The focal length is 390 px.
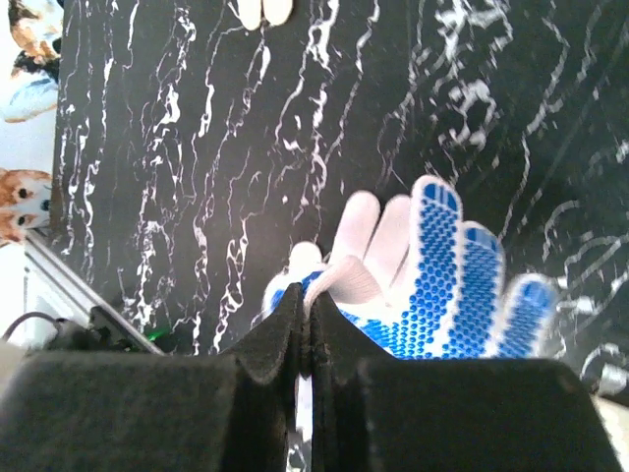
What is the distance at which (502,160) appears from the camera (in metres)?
0.25

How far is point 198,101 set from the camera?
38.8cm

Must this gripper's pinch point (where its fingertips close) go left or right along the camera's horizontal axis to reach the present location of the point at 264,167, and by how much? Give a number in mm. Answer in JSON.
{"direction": "left", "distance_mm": 44}

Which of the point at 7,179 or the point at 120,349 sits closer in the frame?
the point at 120,349

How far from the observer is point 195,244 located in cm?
42.3

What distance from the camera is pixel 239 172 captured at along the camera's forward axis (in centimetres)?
37.3

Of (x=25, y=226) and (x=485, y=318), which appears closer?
(x=485, y=318)

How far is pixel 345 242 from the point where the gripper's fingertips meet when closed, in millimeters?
169

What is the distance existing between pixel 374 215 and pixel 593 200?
14.0cm

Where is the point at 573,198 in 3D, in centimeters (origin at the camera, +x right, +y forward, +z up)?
(15.8, 23.3, 2.6)

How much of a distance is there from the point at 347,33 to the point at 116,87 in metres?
0.31

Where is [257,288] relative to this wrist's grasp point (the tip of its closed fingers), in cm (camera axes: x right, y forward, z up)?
(-5.4, 23.4, -2.8)

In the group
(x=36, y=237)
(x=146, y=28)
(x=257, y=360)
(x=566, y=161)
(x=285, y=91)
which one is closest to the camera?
(x=257, y=360)

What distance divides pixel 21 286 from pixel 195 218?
1.585ft

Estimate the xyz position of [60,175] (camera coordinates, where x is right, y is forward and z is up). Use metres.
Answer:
(-0.373, 0.558, 0.095)

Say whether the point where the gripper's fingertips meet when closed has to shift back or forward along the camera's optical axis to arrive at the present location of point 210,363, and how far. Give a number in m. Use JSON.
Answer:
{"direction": "back", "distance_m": 0.116}

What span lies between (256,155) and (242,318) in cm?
16.6

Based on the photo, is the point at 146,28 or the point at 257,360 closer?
the point at 257,360

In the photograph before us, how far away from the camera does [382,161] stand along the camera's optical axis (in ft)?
0.97

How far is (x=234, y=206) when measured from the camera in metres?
0.38

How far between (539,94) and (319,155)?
161 millimetres

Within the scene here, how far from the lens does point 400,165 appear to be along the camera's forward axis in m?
0.29

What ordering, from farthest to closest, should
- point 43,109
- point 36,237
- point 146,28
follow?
1. point 36,237
2. point 43,109
3. point 146,28

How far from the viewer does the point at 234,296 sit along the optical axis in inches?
15.82

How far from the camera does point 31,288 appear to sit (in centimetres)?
66.4

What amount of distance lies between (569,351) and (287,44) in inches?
12.28

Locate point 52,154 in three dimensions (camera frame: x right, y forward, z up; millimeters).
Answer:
(-427, 621, 139)
